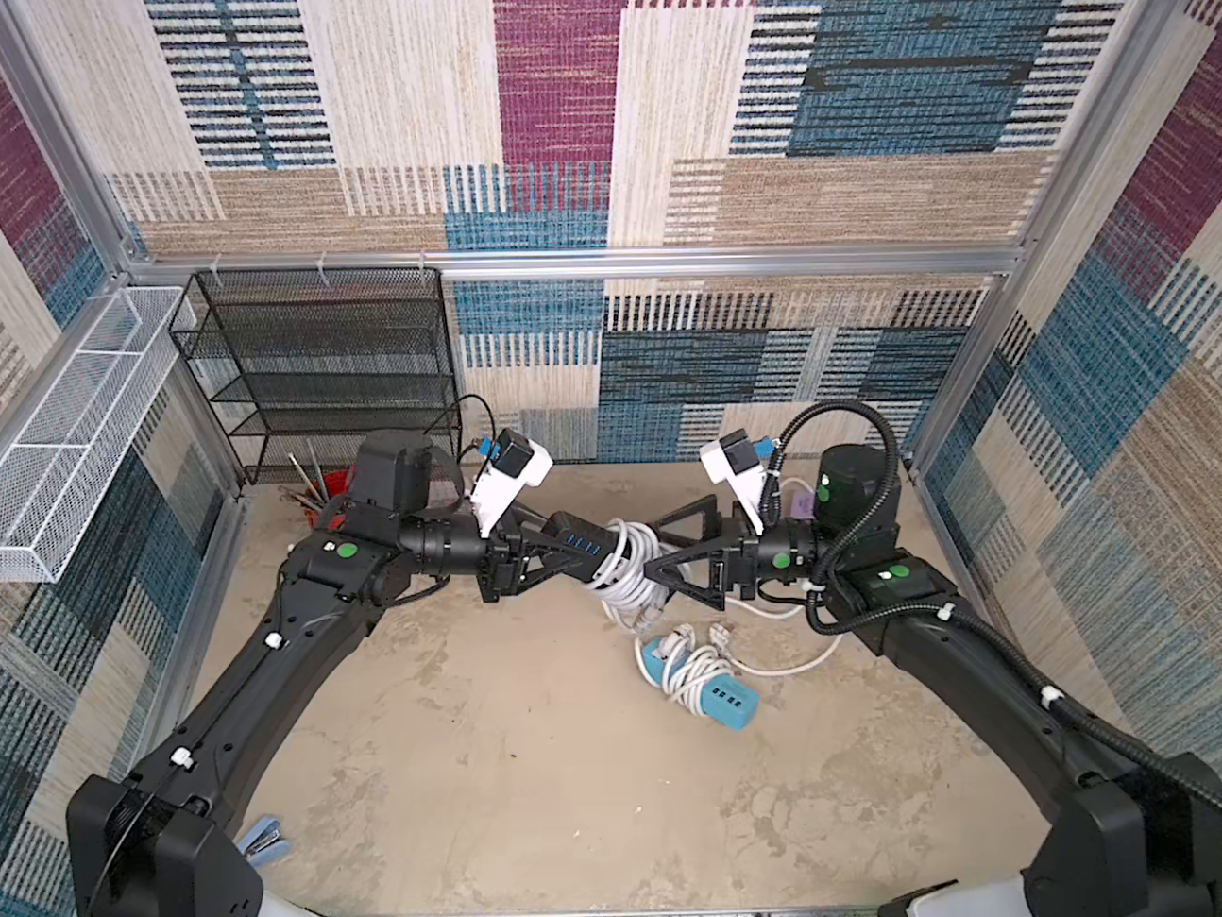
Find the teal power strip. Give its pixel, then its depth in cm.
(727, 702), 88.9 cm
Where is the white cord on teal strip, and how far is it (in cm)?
(676, 664), 91.5 cm
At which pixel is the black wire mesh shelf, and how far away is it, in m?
(281, 357), 1.102 m
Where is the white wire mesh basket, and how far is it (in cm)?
(31, 516), 72.0 cm
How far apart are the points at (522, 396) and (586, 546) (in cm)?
53.3
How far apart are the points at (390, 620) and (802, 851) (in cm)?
61.7
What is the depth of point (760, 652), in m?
1.003
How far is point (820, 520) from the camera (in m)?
0.645
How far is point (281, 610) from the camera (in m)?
0.524
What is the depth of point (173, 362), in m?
0.892
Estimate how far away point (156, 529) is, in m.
1.040
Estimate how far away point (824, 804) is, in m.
0.872
